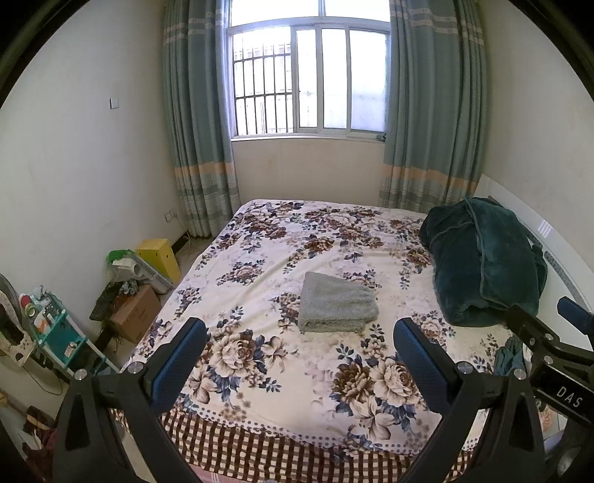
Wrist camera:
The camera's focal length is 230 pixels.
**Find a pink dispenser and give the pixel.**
no pink dispenser in view

**Not the pixel distance, the real one: how far is pixel (270, 228) from pixel (400, 205)?**
1.11 m

**At which pixel can you see the dark green blanket, and how far away, in m?**
(483, 264), 0.72 m

**Checking: how far is pixel (185, 119) from my camera right now?**
1.58 m

**What distance separates the floral bed sheet seen at (260, 260) from the camera?**
1.18 m

